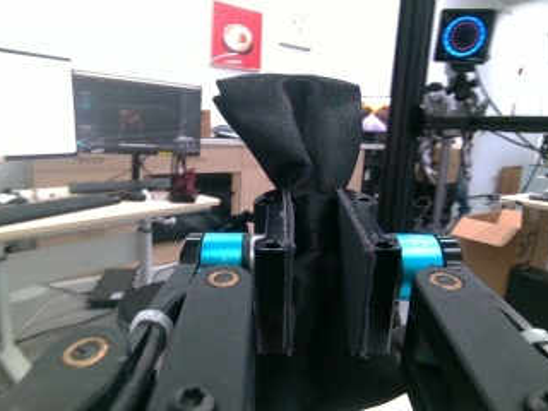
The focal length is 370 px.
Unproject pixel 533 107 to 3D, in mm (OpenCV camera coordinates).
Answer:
(3715, -1411, 5256)

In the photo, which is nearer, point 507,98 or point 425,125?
point 425,125

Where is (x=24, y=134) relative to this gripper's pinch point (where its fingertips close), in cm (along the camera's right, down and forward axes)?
(-86.6, -25.2, 116.0)

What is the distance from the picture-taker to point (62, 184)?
6.649ft

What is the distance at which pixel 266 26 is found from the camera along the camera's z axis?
3.240 meters

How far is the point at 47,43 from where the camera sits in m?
2.354

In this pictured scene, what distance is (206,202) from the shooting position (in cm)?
145.4

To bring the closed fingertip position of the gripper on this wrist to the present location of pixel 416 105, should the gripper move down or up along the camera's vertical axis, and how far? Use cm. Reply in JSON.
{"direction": "up", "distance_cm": 31.5}

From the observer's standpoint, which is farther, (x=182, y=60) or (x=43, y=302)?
(x=182, y=60)

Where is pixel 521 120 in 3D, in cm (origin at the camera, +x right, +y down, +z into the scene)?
(62.6, -21.5, 93.0)

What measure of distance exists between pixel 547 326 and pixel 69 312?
2.243 metres

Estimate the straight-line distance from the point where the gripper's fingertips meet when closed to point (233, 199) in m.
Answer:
2.635

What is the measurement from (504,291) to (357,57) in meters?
2.711

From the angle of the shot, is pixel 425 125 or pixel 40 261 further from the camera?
pixel 40 261

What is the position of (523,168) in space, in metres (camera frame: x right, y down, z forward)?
(3.547, -0.525, 5.233)

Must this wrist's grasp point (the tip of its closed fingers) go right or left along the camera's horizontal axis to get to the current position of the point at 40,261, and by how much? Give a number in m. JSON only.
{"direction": "left", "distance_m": 0.935}

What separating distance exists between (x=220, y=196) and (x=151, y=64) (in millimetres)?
1144

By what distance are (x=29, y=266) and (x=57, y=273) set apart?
0.363 ft

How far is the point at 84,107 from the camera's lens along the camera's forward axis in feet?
4.808

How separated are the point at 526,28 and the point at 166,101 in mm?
5481

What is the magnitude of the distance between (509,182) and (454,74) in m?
5.005

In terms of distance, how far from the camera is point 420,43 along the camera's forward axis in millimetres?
1097

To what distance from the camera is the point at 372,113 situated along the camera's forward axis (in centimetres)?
352.3

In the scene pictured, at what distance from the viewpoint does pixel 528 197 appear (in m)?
1.665

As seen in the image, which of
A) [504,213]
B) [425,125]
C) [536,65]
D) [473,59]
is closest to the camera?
[473,59]

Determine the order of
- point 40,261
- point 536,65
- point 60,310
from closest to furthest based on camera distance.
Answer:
point 40,261 → point 60,310 → point 536,65

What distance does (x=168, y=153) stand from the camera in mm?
1670
